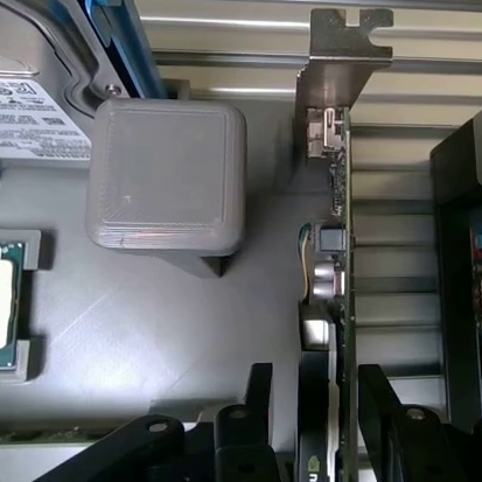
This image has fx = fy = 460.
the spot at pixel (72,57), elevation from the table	11 centimeters.
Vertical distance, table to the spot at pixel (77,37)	12 centimeters.
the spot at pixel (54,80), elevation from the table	10 centimeters.
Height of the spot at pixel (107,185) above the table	14 centimeters.
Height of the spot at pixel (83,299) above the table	0 centimeters.
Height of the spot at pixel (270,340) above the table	0 centimeters.
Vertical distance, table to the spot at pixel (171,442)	12 centimeters.
